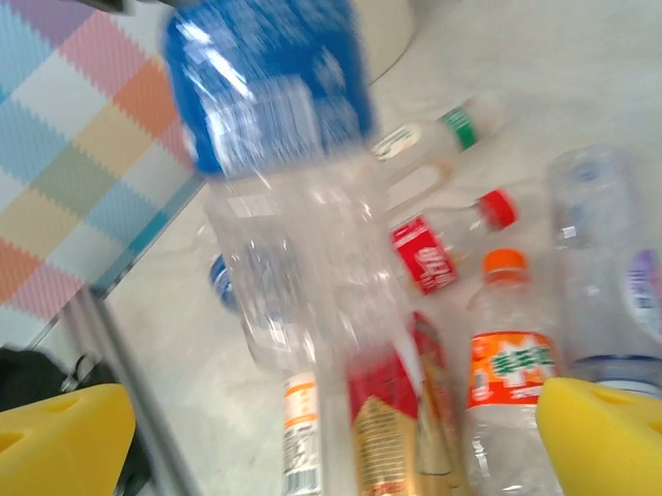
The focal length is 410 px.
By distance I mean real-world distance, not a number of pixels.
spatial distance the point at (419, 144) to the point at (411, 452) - 25.5 centimeters
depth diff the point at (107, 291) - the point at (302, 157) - 54.3 centimeters
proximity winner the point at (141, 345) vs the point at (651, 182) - the point at (651, 182)
